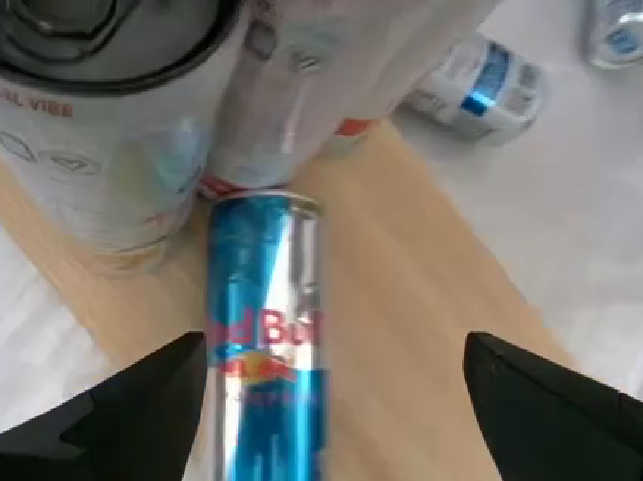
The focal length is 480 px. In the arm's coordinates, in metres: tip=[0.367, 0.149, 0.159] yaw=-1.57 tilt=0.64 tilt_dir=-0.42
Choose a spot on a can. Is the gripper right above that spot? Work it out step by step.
Can: at (263, 431)
Going straight down, the gripper lands at: (262, 361)
Error right in the picture ≈ 0.002 m
Error up in the picture ≈ -0.025 m
Picture right, in the arm's axes = (cos(yaw), sin(yaw)) = (cos(-1.57), sin(-1.57)) = (0.001, -1.000)
Picture up, in the arm's axes = (-sin(yaw), cos(yaw)) = (1.000, 0.001)
Move = error right * picture right + error up * picture up = 0.002 * (0.001, -1.000) + (-0.025) * (1.000, 0.001) = (-0.025, -0.002) m
Goal = tip + move = (0.367, 0.149) + (-0.025, -0.002) = (0.342, 0.147) m
Distance to move = sqrt((-0.025)^2 + (-0.002)^2) = 0.025 m
Lined up (within 0.02 m)? 0.025 >= 0.02, so no
